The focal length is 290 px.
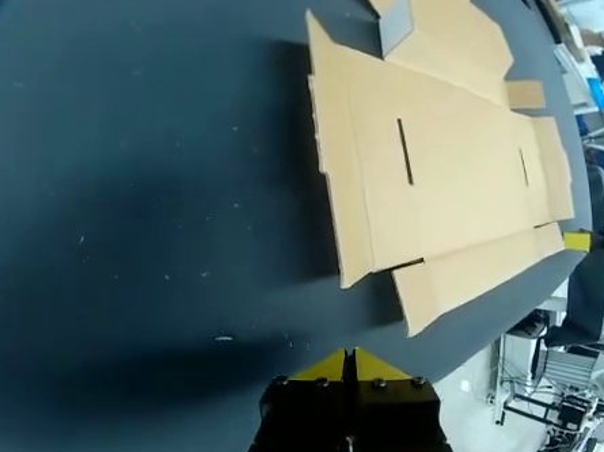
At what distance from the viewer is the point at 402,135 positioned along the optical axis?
0.552 ft

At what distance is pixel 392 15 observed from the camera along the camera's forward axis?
150 mm

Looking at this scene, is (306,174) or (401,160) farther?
(401,160)

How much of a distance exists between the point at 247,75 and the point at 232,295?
0.108 metres

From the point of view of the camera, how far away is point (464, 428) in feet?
4.110

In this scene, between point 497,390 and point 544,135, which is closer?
point 544,135

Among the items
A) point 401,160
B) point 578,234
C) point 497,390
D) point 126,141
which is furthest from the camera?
point 497,390

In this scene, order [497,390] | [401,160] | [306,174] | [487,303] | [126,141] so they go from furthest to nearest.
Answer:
[497,390], [487,303], [401,160], [306,174], [126,141]

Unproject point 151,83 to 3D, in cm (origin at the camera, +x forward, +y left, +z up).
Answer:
(11.2, 7.5, 6.9)

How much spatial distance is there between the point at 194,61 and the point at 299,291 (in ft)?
0.420

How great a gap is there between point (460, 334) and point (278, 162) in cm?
17.7

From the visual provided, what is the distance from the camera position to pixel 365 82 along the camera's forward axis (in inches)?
6.29

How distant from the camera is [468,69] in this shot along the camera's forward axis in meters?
0.213

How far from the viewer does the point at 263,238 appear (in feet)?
0.427

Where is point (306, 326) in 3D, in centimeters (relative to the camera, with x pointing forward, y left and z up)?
(13.4, -0.1, -4.9)

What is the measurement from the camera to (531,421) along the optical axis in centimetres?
173.1

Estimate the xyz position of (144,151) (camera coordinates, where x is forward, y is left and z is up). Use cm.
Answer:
(11.1, 7.1, 3.4)

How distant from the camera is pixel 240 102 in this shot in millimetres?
130

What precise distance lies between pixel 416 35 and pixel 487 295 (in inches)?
9.03

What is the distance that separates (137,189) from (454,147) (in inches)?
8.13

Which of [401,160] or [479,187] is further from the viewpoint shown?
[479,187]

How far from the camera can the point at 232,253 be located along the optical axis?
0.124 metres

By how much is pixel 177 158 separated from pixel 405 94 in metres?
0.149
